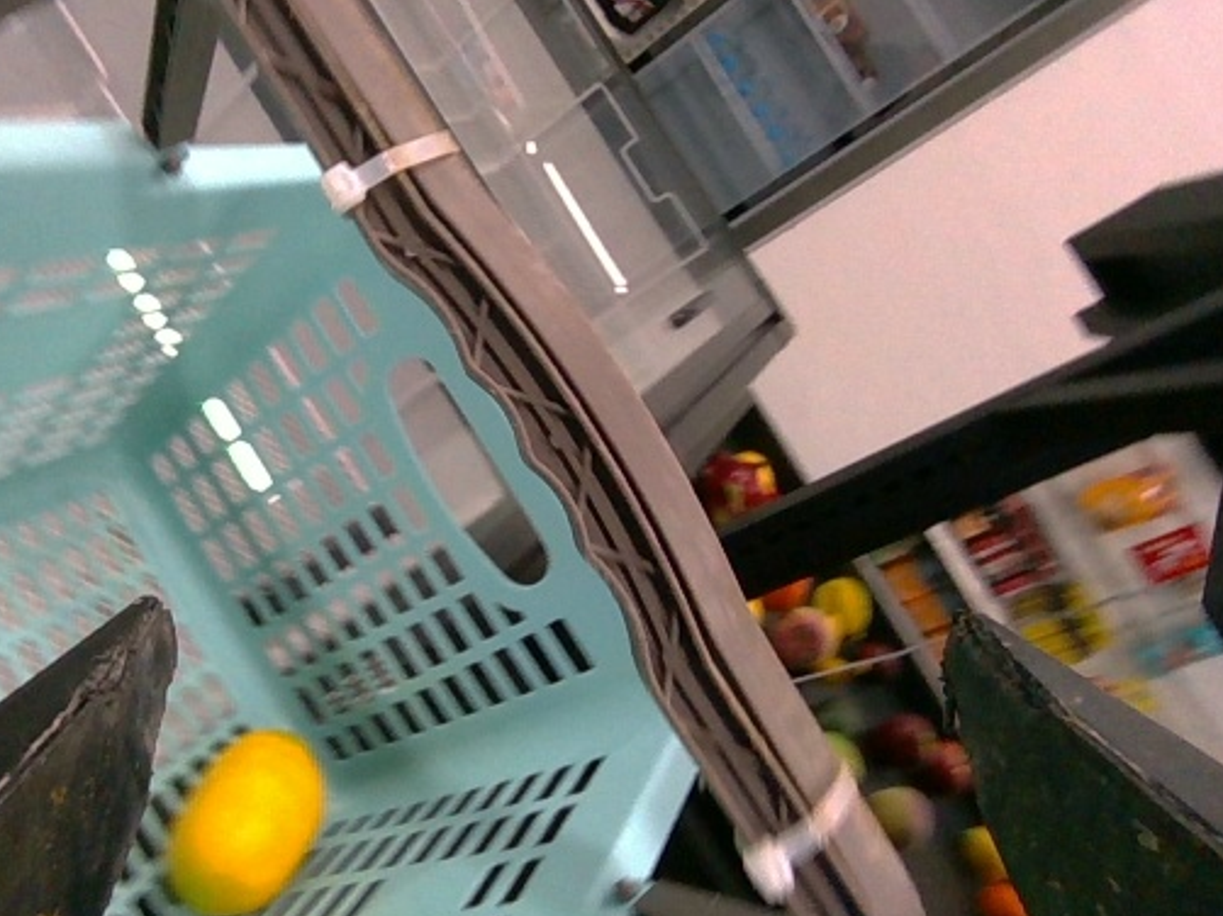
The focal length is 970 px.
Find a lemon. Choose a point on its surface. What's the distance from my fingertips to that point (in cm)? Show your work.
Where the fingertips would meet: pixel (558, 637), depth: about 10.2 cm
Lemon: pixel (244, 831), depth: about 37.9 cm
Ahead = object depth - fingertip depth = 37.9 - 10.2 = 27.7 cm
Right of the fingertips: about -9.8 cm
Down from the fingertips: about 13.5 cm
Total distance = sqrt(ahead^2 + right^2 + down^2) = sqrt(27.7^2 + (-9.8)^2 + 13.5^2) = 32.3 cm
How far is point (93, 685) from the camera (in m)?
0.082
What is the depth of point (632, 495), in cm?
17.6
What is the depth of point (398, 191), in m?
0.176
